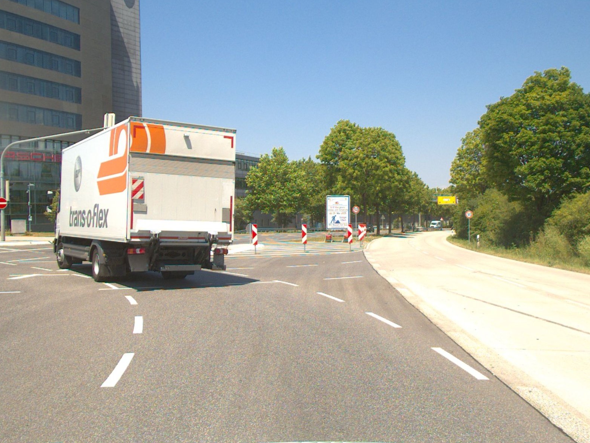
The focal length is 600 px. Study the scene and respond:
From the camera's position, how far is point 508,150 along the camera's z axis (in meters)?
39.7

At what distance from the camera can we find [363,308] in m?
10.9

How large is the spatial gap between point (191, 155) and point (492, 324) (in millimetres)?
7282

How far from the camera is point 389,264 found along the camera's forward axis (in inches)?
899

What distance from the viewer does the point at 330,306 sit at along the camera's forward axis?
11.0 m

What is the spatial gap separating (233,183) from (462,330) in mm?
6789

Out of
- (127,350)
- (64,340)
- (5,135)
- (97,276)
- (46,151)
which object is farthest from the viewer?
(5,135)

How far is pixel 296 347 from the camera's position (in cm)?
731

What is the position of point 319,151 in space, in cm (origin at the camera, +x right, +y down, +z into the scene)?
(304, -827, 7468)

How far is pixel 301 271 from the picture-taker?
755 inches

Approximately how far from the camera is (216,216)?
13.7 metres

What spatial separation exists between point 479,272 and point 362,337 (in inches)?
519

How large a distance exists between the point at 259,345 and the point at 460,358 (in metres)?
2.37

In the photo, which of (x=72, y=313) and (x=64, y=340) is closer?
(x=64, y=340)

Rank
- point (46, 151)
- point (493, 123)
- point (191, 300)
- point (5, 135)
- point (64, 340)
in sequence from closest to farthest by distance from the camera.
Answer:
point (64, 340)
point (191, 300)
point (493, 123)
point (46, 151)
point (5, 135)

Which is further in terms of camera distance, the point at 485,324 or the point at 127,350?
the point at 485,324

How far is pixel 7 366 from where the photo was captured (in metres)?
6.44

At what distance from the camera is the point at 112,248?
48.4 feet

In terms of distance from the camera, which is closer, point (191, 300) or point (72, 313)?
point (72, 313)

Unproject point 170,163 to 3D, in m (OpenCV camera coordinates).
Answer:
(-2.70, -1.20, 13.08)

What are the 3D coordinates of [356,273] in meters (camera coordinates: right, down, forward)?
(1.90, 1.53, 18.64)

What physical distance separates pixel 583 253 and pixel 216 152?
64.2 feet

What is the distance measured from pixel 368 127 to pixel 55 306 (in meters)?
63.5
